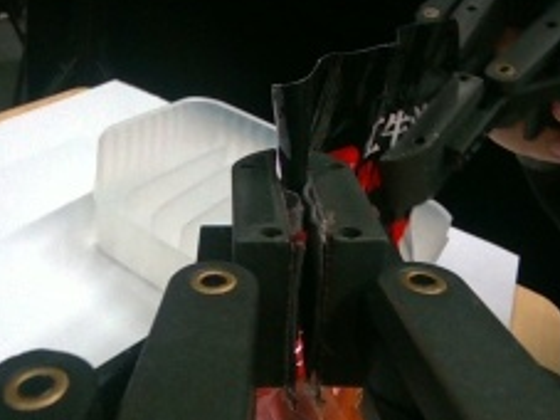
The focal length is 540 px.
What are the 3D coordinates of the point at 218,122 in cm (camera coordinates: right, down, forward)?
(-5.3, -7.5, 45.2)

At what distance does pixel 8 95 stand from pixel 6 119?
1.468 metres

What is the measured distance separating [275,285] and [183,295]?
1.5 centimetres

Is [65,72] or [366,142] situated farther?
[65,72]

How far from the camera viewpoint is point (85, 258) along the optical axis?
1.275 feet

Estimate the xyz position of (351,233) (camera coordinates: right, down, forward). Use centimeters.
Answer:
(1.0, 0.3, 7.5)

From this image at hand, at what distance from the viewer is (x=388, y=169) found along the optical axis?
14.6 cm

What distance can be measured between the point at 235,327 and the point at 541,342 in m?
0.481

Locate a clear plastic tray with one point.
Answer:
(171, 184)

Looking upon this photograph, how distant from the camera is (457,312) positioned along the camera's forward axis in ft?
0.212

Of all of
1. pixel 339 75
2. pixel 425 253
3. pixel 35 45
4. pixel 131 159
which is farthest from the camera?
pixel 35 45

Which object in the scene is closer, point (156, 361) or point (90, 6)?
point (156, 361)

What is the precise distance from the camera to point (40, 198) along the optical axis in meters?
0.431

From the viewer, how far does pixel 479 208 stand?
104.4 cm

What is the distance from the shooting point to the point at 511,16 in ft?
0.636

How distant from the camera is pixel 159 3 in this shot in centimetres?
116.8

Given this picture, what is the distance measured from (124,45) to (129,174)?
979mm

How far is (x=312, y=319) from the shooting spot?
0.082 m
